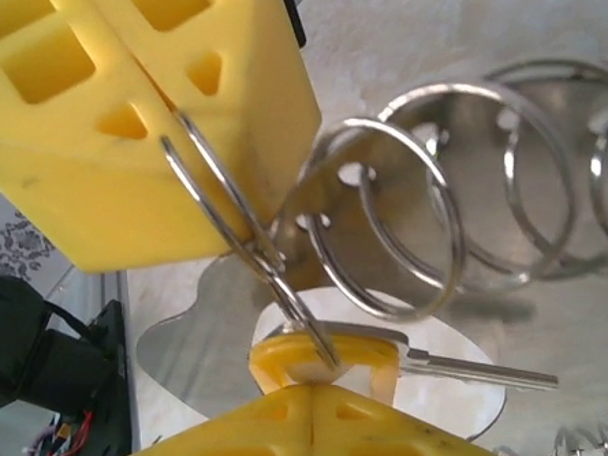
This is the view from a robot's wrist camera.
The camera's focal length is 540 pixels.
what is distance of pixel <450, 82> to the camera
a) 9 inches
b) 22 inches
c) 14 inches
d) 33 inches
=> c
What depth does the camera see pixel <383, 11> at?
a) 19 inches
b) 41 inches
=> a
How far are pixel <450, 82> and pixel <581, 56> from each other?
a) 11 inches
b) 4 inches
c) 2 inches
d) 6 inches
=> b
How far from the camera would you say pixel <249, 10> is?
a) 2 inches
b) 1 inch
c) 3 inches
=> c
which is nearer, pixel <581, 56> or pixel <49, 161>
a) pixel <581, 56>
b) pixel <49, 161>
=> b
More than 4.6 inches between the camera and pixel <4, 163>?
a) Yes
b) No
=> b
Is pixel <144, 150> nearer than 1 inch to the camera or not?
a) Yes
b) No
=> b
